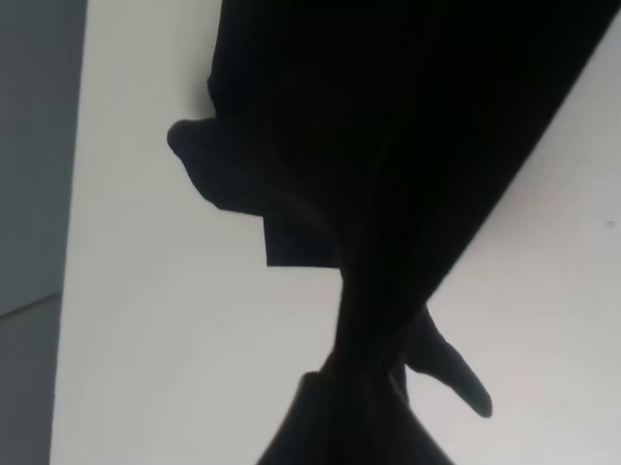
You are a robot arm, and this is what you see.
Input: How far off is the spot at pixel 459,443 from whoever took this picture?
Output: 13.9 inches.
Input: depth from camera for the spot at pixel 451,326
Output: Somewhere near 13.1 inches.
Input: Calculate the distance from the spot at pixel 459,443 to the spot at pixel 187,203.
Output: 7.9 inches
Input: How far off is the spot at pixel 152,91 from the spot at pixel 126,223?
Output: The distance is about 3.3 inches.
Input: What's the distance to the spot at pixel 183,319 from the camera position?
Output: 15.6 inches from the camera.
